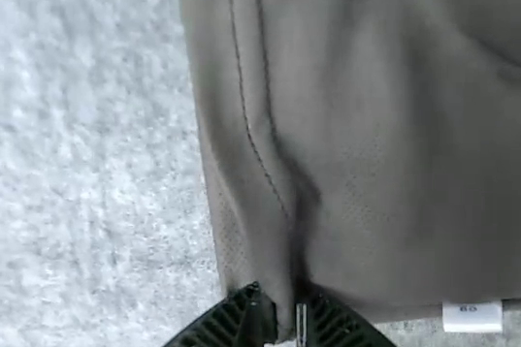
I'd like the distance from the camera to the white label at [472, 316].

138 millimeters.

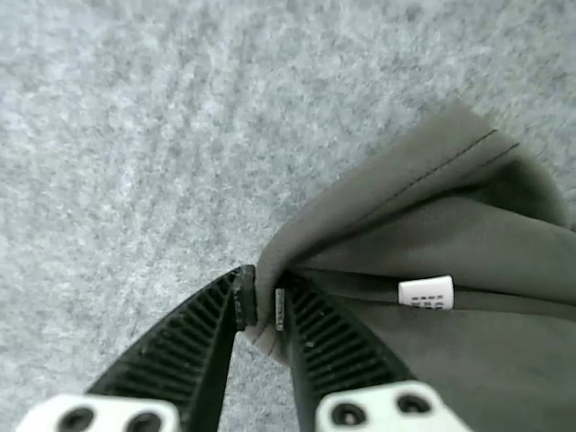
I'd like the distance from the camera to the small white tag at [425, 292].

135 millimeters.

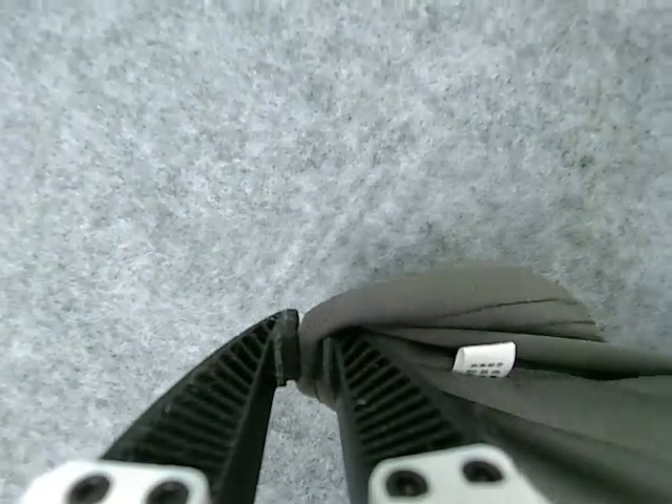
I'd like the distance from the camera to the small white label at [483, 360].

140 millimeters.

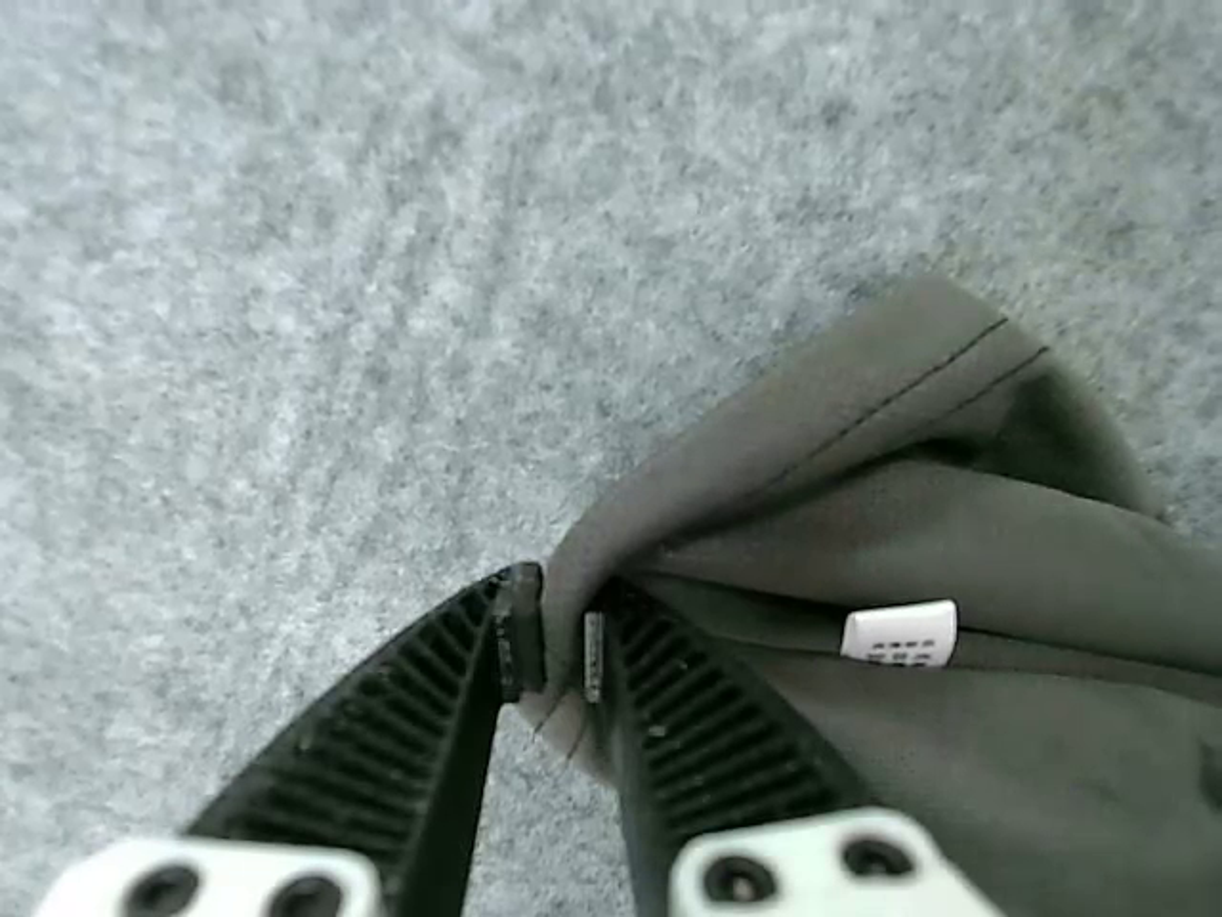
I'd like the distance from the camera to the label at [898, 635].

142 millimeters.

